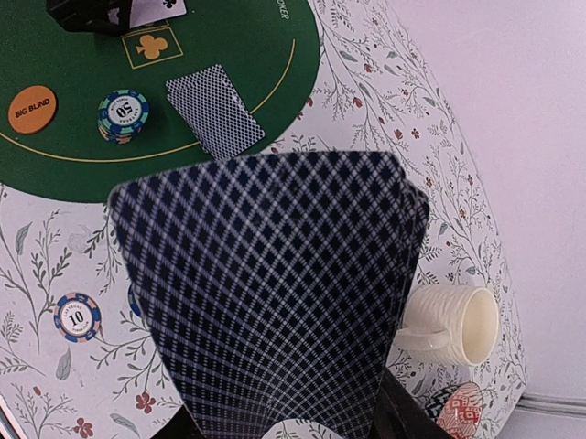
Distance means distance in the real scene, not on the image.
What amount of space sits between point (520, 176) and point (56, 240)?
61.7 cm

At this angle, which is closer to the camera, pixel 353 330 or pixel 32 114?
pixel 353 330

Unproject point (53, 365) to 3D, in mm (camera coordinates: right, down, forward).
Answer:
(-192, 117, 176)

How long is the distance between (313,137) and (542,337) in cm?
59.0

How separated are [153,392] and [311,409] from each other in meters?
0.20

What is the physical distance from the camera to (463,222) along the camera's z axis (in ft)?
1.44

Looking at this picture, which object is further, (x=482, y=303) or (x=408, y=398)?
(x=482, y=303)

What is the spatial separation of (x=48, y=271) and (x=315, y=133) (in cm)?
29.2

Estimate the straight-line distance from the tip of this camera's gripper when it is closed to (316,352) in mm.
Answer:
31

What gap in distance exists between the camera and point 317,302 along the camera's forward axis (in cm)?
6.3

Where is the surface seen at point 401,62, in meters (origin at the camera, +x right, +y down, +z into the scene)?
(0.174, -0.253, 0.445)

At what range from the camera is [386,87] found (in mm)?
410

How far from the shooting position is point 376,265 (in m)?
0.06

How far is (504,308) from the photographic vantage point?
467 mm

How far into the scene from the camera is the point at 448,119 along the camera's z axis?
474 mm

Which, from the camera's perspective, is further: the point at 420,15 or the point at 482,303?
the point at 420,15

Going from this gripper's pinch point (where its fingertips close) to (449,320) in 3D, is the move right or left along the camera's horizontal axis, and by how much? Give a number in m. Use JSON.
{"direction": "right", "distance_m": 0.158}

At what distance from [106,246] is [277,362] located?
208mm

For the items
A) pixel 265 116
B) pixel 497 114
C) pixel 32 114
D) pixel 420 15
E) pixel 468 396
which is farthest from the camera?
pixel 420 15

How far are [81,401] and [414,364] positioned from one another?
362 mm

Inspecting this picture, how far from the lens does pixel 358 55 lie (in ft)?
1.30

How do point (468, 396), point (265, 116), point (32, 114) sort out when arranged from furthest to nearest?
point (468, 396), point (265, 116), point (32, 114)

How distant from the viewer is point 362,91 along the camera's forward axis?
0.38 m

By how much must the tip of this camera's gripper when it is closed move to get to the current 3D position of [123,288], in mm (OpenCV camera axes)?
(-138, 4, 125)

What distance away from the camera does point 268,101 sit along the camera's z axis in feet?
1.02

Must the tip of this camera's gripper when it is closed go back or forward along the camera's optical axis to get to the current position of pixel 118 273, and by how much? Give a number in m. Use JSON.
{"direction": "forward", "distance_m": 0.126}

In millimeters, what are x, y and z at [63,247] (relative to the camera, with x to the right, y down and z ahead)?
(-184, 24, 200)
